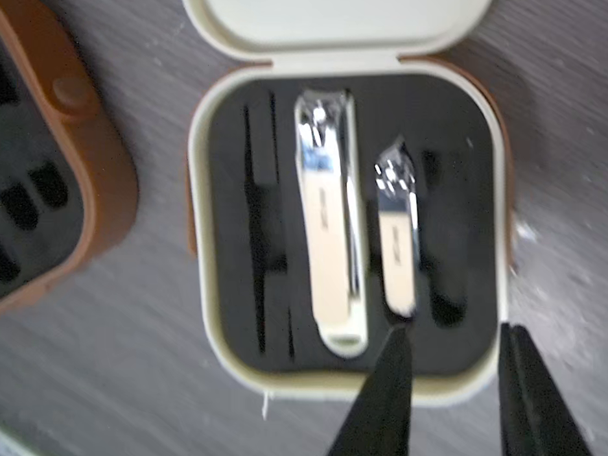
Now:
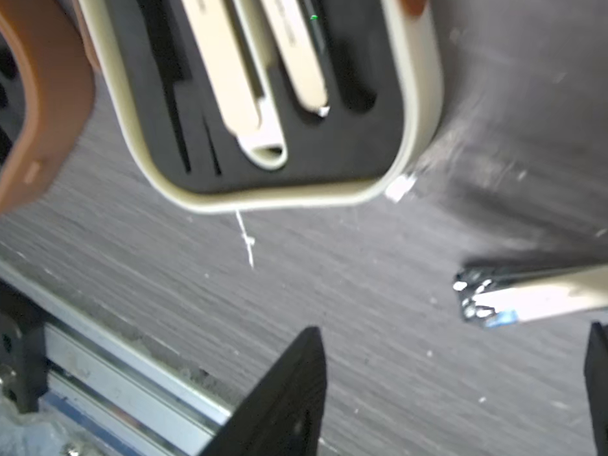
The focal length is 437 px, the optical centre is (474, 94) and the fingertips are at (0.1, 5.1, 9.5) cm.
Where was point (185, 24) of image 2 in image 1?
[298, 231]
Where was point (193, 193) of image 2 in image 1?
[260, 371]
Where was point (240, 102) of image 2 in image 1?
[332, 300]
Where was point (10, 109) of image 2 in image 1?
[36, 234]
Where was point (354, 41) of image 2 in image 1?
[452, 272]
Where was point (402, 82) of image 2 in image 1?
[499, 314]
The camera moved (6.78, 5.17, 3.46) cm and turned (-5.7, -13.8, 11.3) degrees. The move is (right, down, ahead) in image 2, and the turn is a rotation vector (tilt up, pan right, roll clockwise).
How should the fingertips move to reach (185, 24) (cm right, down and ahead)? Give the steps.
Match in image 1: (298, 231)
Lens distortion: small
With the camera's turn undone = (298, 231) rotated by (5.7, 13.8, -11.3) degrees = (437, 198)
Disparity in x = 437 - 185 = 252 px
Pixels from centre = 437 - 474 = -37 px
Depth = (focal length * move right - pixels from centre * move ahead) / disparity = (437 * 6.78 - (-37) * 3.46) / 252 = (2962.86 - (-128.02)) / 252 = 3090.88 / 252 = 12.3 cm
Right of the camera = (x - centre x) * depth / focal length = (185 - 474) * 12.3 / 437 = -8.1 cm
Down from the camera = (y - centre y) * depth / focal length = (24 - 94) * 12.3 / 437 = -2.0 cm
From the fingertips = (right, down, depth) - fingertips = (-8.1, -2.0, 12.3) - (0.1, 5.1, 9.5) = (-8.2, -7.1, 2.8) cm
Between the fingers? no
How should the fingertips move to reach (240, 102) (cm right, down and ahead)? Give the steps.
Match in image 1: (332, 300)
Lens distortion: small
With the camera's turn undone = (332, 300) rotated by (5.7, 13.8, -11.3) degrees = (480, 255)
Disparity in x = 480 - 240 = 240 px
Pixels from centre = 480 - 474 = 6 px
Depth = (focal length * move right - pixels from centre * move ahead) / disparity = (437 * 6.78 - 6 * 3.46) / 240 = (2962.86 - 20.76) / 240 = 2942.1 / 240 = 12.3 cm
Right of the camera = (x - centre x) * depth / focal length = (240 - 474) * 12.3 / 437 = -6.6 cm
Down from the camera = (y - centre y) * depth / focal length = (102 - 94) * 12.3 / 437 = 0.2 cm
From the fingertips = (right, down, depth) - fingertips = (-6.6, 0.2, 12.3) - (0.1, 5.1, 9.5) = (-6.7, -4.9, 2.8) cm
Between the fingers? no
